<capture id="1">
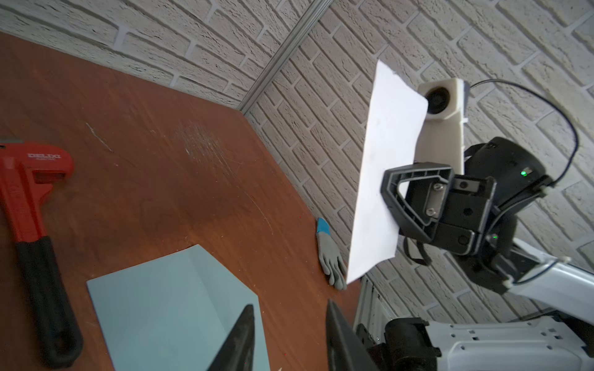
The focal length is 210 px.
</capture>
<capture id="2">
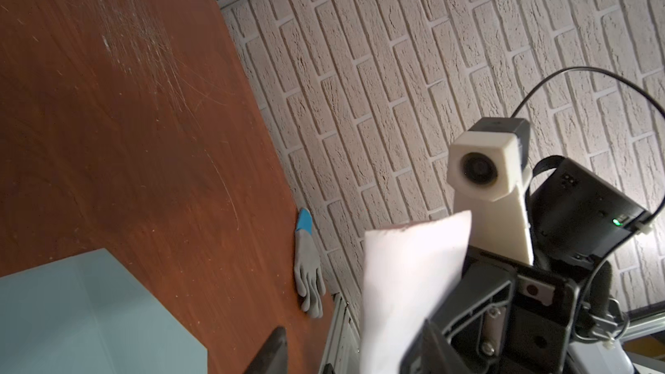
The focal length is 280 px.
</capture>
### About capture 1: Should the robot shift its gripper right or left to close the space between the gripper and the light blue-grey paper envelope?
left

